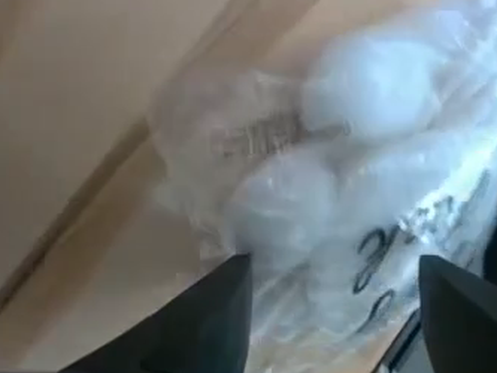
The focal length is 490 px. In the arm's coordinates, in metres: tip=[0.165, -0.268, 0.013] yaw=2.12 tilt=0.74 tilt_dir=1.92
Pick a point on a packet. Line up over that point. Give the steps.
Packet: pixel (326, 287)
Where the gripper would land: (343, 272)
Error right in the image ~ -0.007 m
Error up in the image ~ 0.001 m
Image right, in the arm's axes = (cos(yaw), sin(yaw)) = (cos(2.12), sin(2.12)) = (-0.522, 0.853)
Image up, in the arm's axes = (-sin(yaw), cos(yaw)) = (-0.853, -0.522)
Move = error right * image right + error up * image up = -0.007 * (-0.522, 0.853) + 0.001 * (-0.853, -0.522) = (0.003, -0.006) m
New position = tip + move = (0.165, -0.268) + (0.003, -0.006) = (0.168, -0.274) m
Length of the move = sqrt(0.003**2 + (-0.006)**2) = 0.007 m
Already lined up (within 0.02 m)? 0.007 < 0.02, so yes
